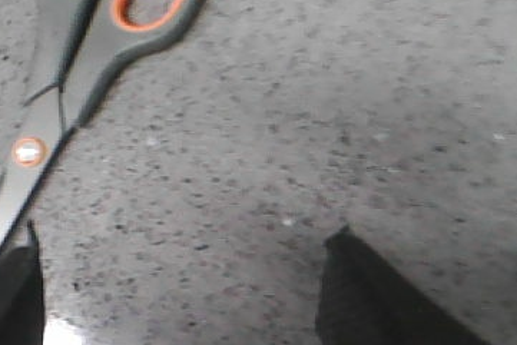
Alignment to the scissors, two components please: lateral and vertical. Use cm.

left: 3.4 cm; up: 0.4 cm

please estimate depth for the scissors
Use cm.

24.9 cm

